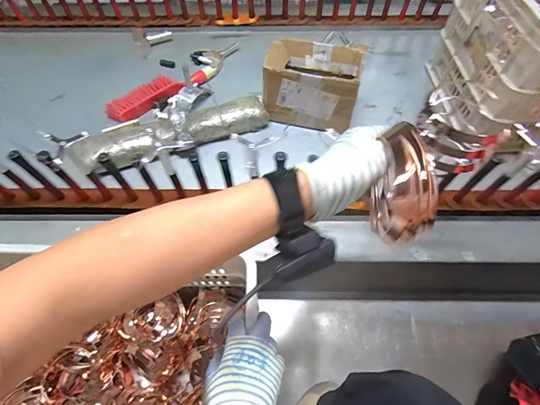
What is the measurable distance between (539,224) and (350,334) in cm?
44.1

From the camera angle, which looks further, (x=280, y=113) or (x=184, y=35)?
(x=184, y=35)

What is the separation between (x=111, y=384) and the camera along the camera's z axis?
0.609 metres

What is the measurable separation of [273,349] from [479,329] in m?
0.515

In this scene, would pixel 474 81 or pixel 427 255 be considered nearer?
pixel 427 255

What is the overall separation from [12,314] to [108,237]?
74mm

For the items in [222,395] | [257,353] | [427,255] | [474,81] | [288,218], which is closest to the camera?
[288,218]

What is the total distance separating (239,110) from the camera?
0.724 m

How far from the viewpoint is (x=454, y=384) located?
62.6 centimetres

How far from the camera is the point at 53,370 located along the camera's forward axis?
606mm

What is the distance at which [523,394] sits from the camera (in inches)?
20.15

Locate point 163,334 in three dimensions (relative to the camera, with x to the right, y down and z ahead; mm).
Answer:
(-209, 258, 615)

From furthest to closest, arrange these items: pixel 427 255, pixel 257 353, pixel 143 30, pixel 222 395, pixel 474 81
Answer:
pixel 143 30 → pixel 474 81 → pixel 427 255 → pixel 257 353 → pixel 222 395

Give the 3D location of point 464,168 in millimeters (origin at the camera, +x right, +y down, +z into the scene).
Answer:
(289, -51, 467)

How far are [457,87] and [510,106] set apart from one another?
16.3cm

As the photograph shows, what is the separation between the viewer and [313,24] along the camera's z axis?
0.960 meters

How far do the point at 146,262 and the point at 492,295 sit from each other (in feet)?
2.480

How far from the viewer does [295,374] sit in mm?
684

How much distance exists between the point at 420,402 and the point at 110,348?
22.06 inches

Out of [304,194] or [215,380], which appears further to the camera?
[215,380]

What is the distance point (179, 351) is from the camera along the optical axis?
0.605 metres

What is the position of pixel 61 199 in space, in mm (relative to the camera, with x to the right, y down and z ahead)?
(-437, -7, 659)

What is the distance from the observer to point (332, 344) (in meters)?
0.691
